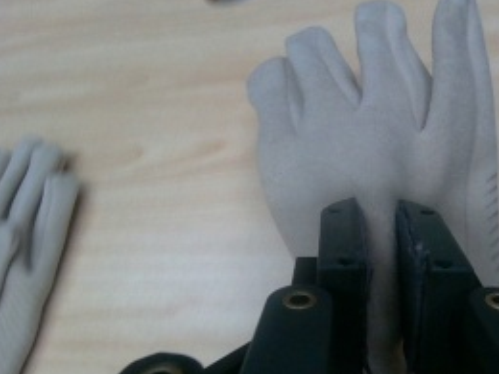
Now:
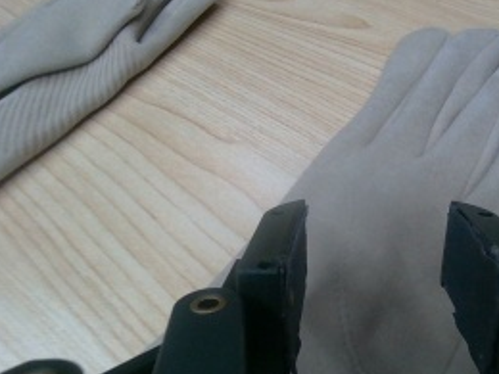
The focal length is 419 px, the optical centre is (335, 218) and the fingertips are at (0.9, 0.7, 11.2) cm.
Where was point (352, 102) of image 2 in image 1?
[254, 217]
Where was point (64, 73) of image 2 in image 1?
out of view
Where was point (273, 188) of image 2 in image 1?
[238, 327]
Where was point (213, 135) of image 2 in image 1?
[156, 312]
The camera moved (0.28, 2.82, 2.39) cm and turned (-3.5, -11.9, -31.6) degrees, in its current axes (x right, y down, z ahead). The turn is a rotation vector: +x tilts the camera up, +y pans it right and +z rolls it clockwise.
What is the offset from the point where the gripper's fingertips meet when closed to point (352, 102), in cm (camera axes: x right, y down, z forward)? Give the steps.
Match in image 1: (254, 217)
Lens distortion: small
With the camera's turn undone = (254, 217) rotated by (3.5, 11.9, 31.6) degrees = (357, 174)
Shift in y = 174 - 102 = 72 px
Pixels from centre = 174 - 218 = -44 px
Depth = (focal length * move down - pixels from centre * move ahead) / shift = (419 * 2.82 - (-44) * 2.39) / 72 = (1181.58 - (-105.16)) / 72 = 1286.74 / 72 = 17.9 cm
Right of the camera = (x - centre x) * depth / focal length = (352 - 335) * 17.9 / 419 = 0.7 cm
Down from the camera = (y - centre y) * depth / focal length = (102 - 218) * 17.9 / 419 = -5.0 cm
Offset = (right, down, depth) - fingertips = (0.7, -5.0, 17.9) - (0.9, 0.7, 11.2) = (-0.2, -5.7, 6.7) cm
Between the fingers? no
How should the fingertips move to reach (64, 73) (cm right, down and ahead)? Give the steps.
Match in image 1: out of view, so can't triangulate
Depth by eye ≈ 19.1 cm
Right of the camera ≈ -12.5 cm
Down from the camera ≈ -6.7 cm
Offset = (right, down, depth) - fingertips = (-12.5, -6.7, 19.1) - (0.9, 0.7, 11.2) = (-13.4, -7.4, 7.9) cm
Between the fingers? no
